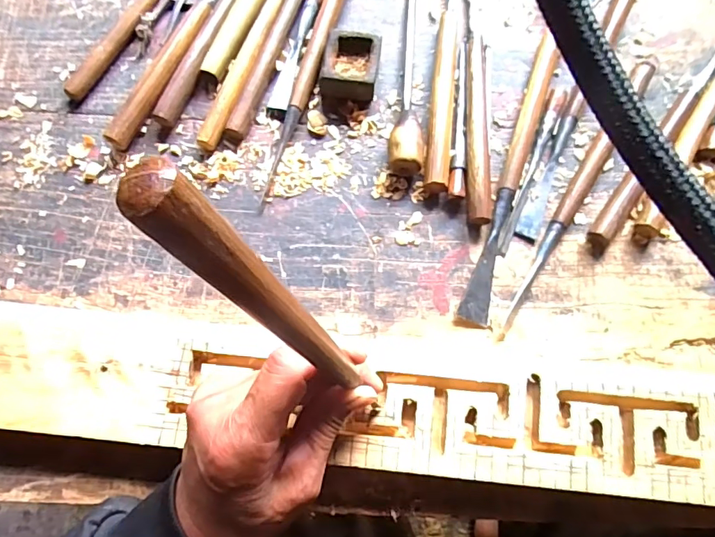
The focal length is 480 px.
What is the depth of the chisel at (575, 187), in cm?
37.8
